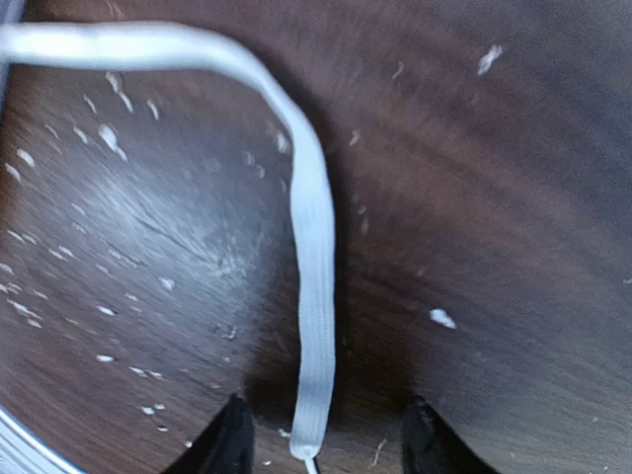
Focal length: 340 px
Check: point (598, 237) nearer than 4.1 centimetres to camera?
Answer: no
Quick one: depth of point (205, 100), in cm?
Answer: 7.6 centimetres
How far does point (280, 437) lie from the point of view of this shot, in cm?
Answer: 10.2 centimetres
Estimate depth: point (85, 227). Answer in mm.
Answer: 86 millimetres
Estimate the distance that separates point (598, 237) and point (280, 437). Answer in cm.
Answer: 12.4 centimetres
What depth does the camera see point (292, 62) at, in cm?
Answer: 7.3 centimetres
